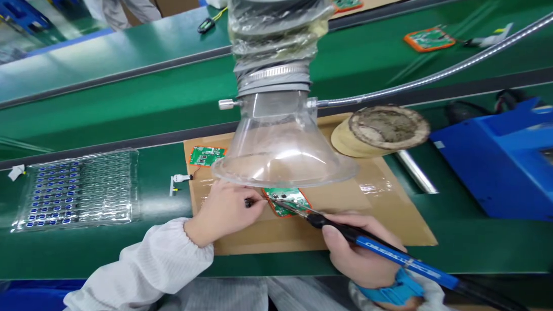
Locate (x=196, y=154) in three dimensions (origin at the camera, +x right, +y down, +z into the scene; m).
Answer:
(-0.164, -0.004, 0.316)

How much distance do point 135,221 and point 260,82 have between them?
397 millimetres

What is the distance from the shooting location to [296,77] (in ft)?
0.598

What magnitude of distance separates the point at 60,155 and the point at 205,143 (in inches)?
17.67

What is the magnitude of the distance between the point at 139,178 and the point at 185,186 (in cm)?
12.2

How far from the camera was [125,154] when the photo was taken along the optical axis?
11.32 inches

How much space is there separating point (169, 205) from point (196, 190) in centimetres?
7.8

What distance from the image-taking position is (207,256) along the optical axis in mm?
202

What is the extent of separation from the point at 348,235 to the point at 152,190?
34.7 cm

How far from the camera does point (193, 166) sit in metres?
0.308

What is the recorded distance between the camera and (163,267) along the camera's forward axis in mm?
166

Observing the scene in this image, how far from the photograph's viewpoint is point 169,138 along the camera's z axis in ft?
1.115

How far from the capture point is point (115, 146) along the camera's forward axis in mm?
299

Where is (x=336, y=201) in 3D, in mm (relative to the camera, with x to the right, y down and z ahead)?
(96, 107, 345)

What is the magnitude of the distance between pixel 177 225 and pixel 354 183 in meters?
0.323

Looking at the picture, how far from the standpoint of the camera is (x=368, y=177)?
14.70 inches

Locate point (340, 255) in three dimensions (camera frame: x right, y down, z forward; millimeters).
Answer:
(71, 160, 236)

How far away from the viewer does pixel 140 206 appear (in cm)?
26.8
